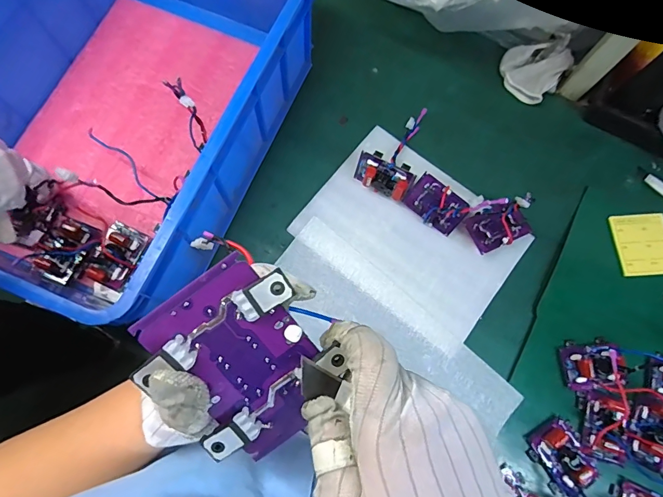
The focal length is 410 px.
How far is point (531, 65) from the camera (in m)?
0.727
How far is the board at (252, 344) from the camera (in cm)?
20.4
